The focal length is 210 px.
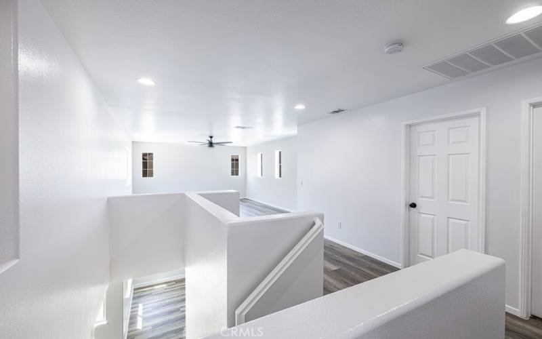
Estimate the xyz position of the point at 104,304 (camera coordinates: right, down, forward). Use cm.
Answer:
(-265, 214, 334)

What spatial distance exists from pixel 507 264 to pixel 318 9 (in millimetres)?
2905

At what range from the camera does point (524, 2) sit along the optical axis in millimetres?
1253

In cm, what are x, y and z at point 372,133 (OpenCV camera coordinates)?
(163, -58, 336)

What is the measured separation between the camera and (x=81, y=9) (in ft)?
4.20

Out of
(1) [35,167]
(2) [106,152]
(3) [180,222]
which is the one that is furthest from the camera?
(3) [180,222]

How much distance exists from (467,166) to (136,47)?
356 cm

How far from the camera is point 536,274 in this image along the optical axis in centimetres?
195

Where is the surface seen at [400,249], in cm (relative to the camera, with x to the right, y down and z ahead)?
(185, 115, 300)

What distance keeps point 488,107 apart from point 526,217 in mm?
1140

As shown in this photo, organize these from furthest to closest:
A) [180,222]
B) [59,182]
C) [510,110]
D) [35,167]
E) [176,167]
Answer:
[176,167] > [180,222] > [510,110] > [59,182] > [35,167]

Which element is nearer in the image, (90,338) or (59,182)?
(59,182)

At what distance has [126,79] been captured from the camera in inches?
91.6

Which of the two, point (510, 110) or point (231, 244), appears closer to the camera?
point (231, 244)

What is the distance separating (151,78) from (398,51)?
7.87 ft

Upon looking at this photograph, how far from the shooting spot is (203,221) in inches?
89.7

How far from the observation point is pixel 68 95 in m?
1.64

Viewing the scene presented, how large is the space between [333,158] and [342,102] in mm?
1234

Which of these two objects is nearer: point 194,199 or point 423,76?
point 423,76

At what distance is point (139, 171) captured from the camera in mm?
8328

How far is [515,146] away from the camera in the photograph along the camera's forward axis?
6.72ft

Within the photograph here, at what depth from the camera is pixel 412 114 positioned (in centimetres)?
287

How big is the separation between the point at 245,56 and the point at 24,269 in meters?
1.98
